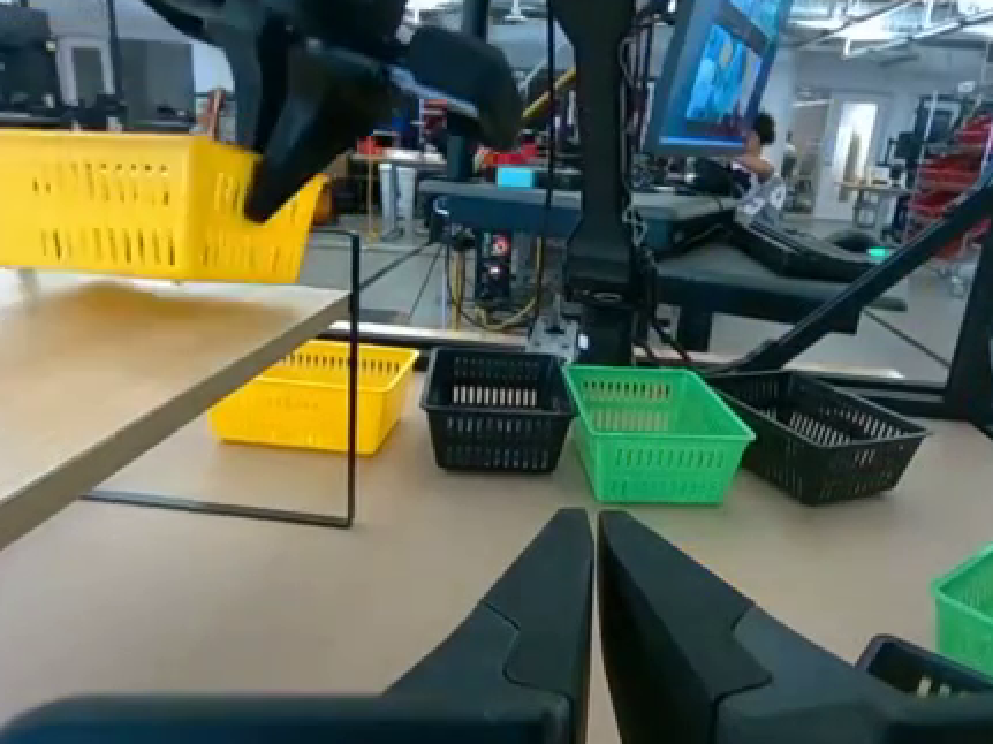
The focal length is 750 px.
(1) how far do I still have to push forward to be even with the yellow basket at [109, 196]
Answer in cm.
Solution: 24.4 centimetres
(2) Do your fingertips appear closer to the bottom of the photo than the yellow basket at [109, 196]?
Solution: yes
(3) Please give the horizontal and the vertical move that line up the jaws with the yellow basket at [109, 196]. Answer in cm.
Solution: left: 19.7 centimetres / up: 3.3 centimetres
